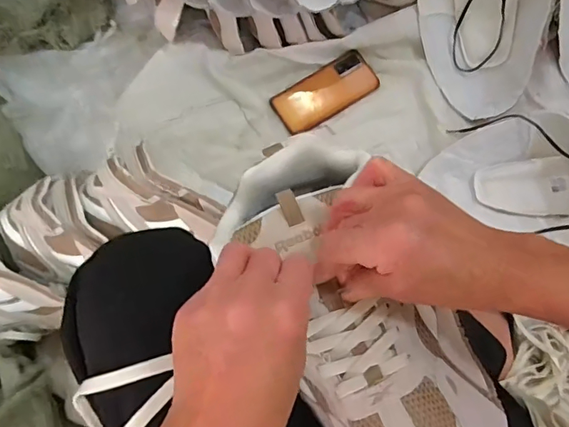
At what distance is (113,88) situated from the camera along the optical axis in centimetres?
73.6

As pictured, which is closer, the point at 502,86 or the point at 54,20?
the point at 502,86

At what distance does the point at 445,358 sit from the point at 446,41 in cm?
56.4

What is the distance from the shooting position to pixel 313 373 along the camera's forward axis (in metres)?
0.299

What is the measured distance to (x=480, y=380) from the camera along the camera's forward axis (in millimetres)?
302

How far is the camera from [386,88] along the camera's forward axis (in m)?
0.739

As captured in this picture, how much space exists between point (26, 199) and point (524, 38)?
2.237 ft

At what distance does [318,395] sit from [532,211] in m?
0.494

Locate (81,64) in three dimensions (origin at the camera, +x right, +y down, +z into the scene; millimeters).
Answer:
(-309, -231, 782)

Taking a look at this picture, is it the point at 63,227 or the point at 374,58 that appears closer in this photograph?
the point at 63,227

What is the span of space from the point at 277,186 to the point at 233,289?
0.436ft

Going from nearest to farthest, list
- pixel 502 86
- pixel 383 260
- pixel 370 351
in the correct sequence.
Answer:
pixel 383 260
pixel 370 351
pixel 502 86

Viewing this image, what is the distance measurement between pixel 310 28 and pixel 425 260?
1.871 ft

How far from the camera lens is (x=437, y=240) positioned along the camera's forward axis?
0.244 m

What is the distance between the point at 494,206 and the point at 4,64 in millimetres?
763

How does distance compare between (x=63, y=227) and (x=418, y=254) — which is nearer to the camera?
(x=418, y=254)

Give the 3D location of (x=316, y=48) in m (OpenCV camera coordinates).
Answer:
(0.053, -0.258, 0.747)

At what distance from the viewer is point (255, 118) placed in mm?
745

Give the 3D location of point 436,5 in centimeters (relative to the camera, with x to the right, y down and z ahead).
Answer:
(23.2, -31.6, 70.2)

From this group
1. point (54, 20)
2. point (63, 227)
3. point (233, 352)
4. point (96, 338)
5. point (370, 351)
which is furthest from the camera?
point (54, 20)

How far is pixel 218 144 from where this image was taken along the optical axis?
0.736 meters

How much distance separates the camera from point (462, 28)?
0.704m

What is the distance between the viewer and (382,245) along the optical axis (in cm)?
24.5
